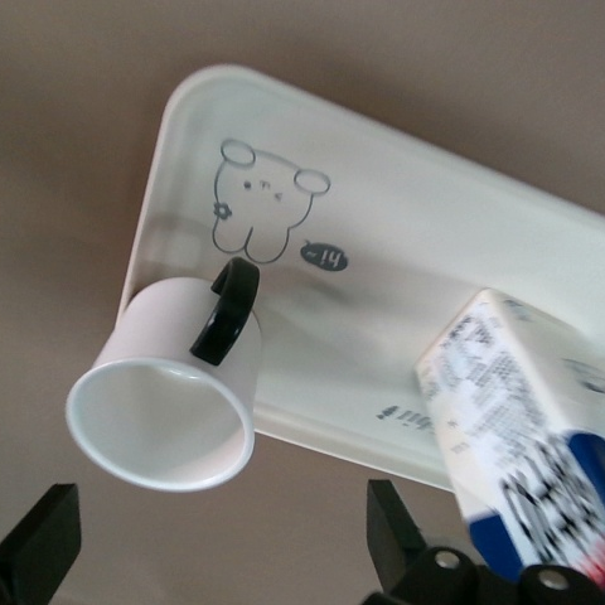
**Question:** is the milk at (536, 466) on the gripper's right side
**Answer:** Yes.

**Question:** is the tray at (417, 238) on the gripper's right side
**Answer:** Yes.

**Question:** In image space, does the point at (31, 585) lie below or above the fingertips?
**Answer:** Below.

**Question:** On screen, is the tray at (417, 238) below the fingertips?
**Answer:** No.

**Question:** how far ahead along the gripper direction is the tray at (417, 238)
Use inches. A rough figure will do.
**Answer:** 4in.

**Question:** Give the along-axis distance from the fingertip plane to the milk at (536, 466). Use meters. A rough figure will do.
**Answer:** 0.04m.

